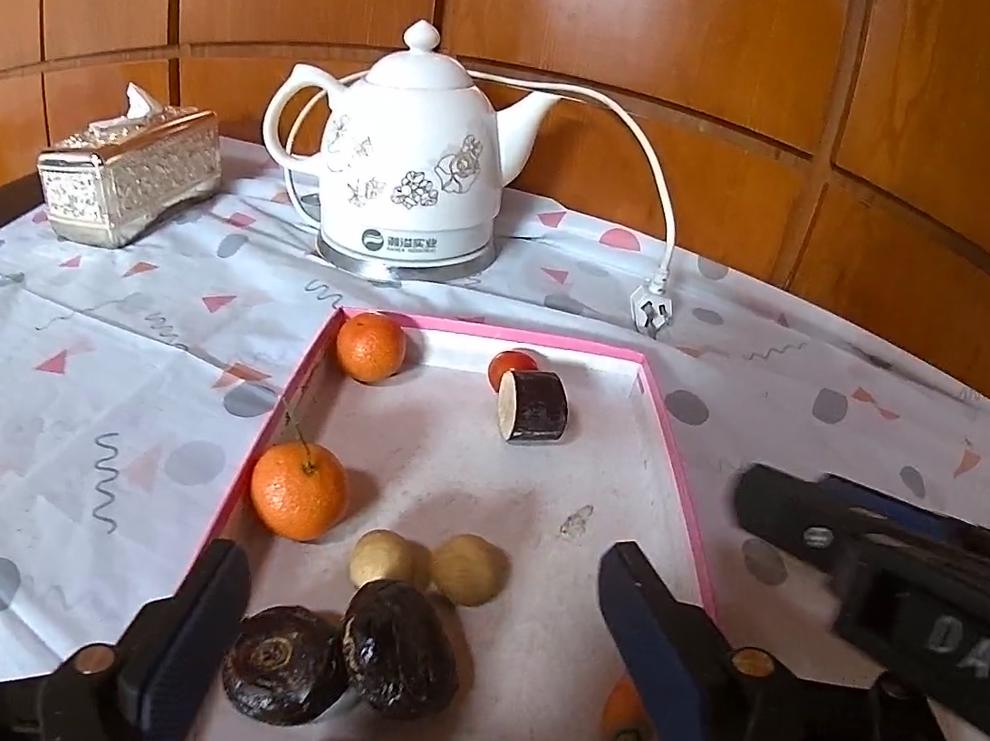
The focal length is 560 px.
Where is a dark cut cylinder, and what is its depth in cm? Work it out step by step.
Location: (533, 405)
Edges: (533, 371), (533, 441)
Size in pixels = 441 - 371 = 70 px
Physical size ~ 3.4 cm
Depth = focal length * physical size / size in pixels = 560 * 3.4 / 70 = 27.2 cm
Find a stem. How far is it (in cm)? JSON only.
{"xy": [309, 461], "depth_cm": 21.1}
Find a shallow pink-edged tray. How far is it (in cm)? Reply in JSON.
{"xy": [593, 473], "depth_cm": 26.9}
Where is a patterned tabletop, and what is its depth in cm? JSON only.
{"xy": [20, 414], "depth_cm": 26.5}
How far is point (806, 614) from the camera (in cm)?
20.6
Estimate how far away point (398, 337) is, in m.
0.303
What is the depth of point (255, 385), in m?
0.305
